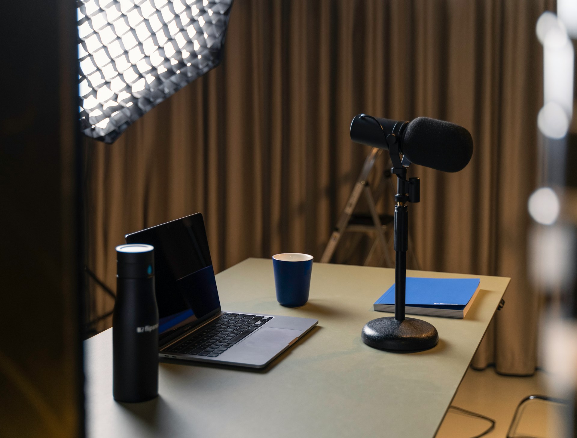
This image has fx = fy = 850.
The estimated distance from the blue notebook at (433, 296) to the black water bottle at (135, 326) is 2.0 feet.
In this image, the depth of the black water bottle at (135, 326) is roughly 3.4 feet.
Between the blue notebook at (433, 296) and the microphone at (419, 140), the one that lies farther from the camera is the blue notebook.
